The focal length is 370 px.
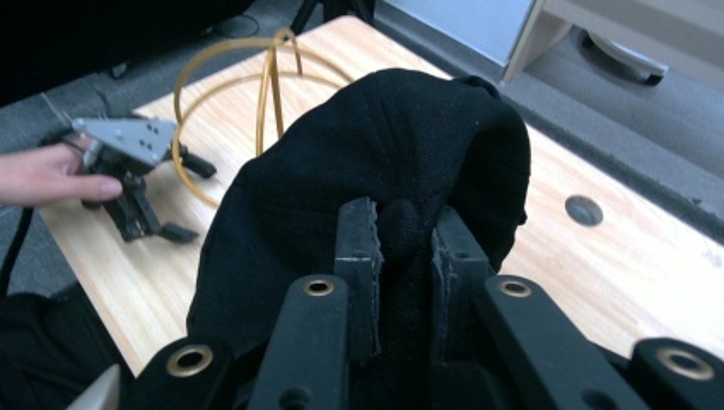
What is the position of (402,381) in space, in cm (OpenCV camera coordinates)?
(1.0, 4.2, 8.8)

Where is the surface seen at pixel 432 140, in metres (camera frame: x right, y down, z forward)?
(0.020, -0.018, 0.103)

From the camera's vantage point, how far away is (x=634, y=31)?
1189 millimetres

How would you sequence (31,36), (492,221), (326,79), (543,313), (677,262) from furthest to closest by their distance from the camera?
(31,36) > (326,79) > (677,262) > (492,221) > (543,313)

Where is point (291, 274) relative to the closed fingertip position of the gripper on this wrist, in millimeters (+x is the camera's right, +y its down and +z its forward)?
(-34, 16, 22)

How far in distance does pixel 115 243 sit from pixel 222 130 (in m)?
0.204

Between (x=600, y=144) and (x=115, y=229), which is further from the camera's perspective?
(x=600, y=144)

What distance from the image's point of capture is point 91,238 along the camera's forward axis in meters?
0.428

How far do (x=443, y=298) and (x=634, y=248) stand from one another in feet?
1.648

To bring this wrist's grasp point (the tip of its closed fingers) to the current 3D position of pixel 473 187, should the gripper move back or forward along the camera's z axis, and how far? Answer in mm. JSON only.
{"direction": "forward", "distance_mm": 48}

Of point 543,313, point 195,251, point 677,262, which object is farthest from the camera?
point 677,262

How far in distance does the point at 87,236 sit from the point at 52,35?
4.126ft

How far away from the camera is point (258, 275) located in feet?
0.454

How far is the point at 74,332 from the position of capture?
442 mm

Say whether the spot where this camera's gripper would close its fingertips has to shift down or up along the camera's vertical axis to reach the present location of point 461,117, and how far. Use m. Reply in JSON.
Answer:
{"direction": "up", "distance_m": 0.034}

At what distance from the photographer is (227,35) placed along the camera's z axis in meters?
1.775

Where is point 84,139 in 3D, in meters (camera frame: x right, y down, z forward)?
(-0.277, -0.067, 0.368)

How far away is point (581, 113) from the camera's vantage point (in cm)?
152.2

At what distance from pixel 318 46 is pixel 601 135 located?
129.5cm

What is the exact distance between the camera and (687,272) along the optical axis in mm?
446

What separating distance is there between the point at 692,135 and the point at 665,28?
594mm

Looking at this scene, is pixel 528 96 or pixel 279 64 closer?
pixel 279 64

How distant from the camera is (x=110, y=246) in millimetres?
422

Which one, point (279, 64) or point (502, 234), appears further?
point (279, 64)

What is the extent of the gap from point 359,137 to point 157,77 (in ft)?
5.853

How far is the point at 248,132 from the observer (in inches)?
21.01

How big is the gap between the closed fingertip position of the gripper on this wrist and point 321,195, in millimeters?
26
